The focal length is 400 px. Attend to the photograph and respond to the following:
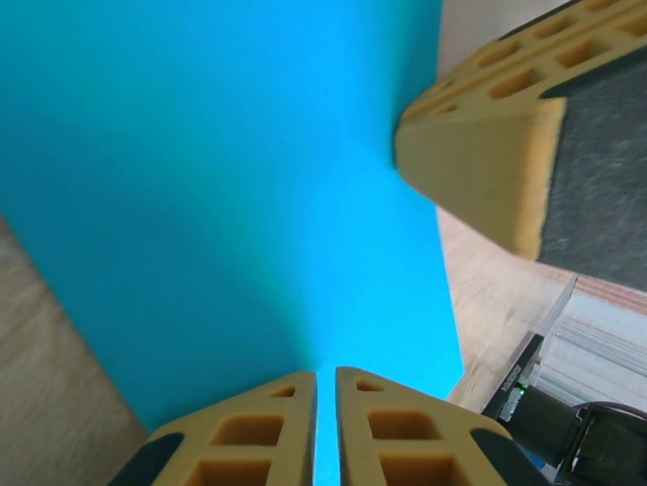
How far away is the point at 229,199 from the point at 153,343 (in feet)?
0.090

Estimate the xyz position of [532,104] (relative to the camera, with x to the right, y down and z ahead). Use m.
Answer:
(0.038, -0.024, 0.070)

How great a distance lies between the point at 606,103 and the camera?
6.5cm

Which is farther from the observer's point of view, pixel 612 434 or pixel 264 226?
pixel 612 434

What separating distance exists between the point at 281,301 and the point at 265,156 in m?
0.033

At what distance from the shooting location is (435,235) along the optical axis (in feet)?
0.445

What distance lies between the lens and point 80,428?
6.2 cm

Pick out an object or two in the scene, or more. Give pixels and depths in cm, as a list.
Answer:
- blue paper (222,182): 6.6 cm

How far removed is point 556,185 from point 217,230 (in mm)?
64

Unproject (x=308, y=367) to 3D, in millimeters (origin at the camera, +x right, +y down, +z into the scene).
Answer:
(-3, 32, 100)

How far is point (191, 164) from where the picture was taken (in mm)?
61

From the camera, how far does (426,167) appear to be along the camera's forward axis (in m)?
0.096

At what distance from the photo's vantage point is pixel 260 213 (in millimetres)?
75

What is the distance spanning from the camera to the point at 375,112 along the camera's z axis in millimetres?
91

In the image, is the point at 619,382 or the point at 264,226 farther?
the point at 619,382

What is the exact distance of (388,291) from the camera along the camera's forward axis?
12.3 centimetres

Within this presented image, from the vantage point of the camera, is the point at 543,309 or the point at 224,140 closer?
the point at 224,140

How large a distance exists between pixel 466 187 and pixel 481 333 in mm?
194
